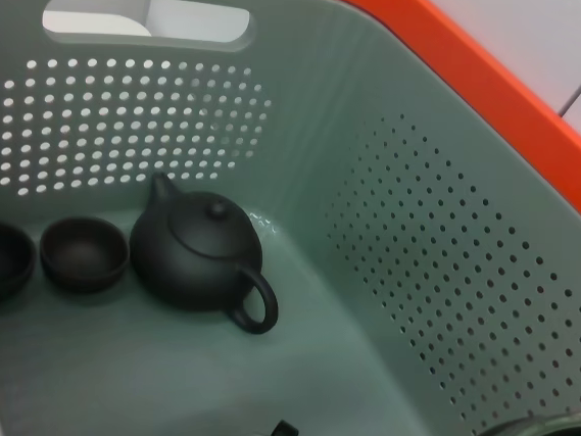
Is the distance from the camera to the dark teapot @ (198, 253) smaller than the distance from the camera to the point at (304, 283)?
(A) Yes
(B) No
(A) Yes

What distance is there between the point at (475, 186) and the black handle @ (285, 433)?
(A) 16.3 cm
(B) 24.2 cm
(A) 16.3 cm

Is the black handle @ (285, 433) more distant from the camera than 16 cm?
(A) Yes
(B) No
(A) Yes

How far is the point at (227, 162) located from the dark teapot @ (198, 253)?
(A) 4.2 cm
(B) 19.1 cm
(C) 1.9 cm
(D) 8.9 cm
(D) 8.9 cm

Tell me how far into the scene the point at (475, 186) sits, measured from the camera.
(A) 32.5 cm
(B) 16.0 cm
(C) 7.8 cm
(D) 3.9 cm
(A) 32.5 cm

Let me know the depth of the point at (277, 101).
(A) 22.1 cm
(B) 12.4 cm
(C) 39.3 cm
(C) 39.3 cm

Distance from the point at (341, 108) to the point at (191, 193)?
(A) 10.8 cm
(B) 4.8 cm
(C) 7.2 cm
(A) 10.8 cm

